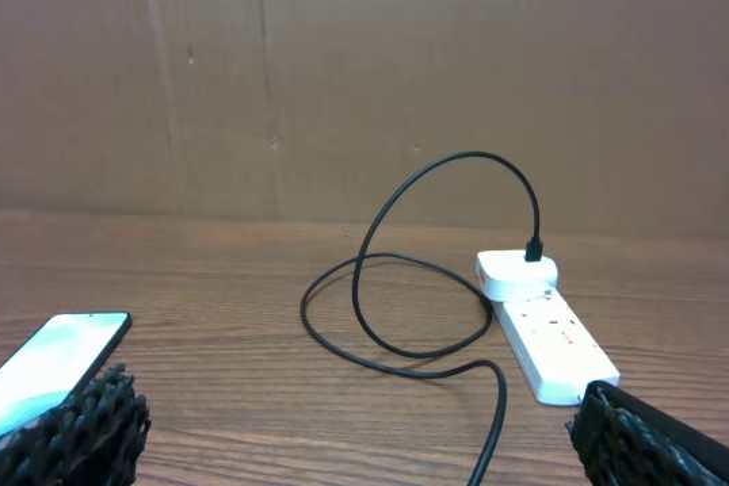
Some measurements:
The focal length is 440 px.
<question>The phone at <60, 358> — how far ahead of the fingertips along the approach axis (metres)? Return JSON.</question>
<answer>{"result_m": 0.213}</answer>
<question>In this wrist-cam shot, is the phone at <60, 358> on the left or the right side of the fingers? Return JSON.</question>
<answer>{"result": "left"}</answer>
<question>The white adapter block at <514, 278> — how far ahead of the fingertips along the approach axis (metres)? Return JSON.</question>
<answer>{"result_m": 0.276}</answer>
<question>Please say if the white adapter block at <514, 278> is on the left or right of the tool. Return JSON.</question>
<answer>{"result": "right"}</answer>
